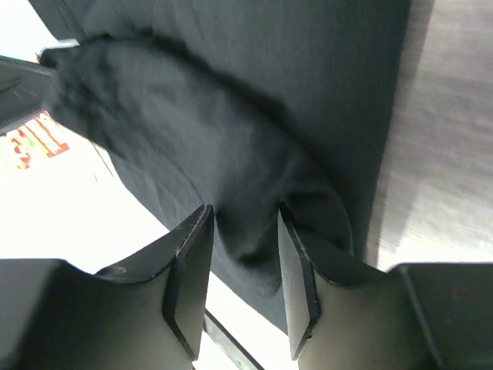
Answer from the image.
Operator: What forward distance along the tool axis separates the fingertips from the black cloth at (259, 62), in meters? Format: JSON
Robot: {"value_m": 0.030}
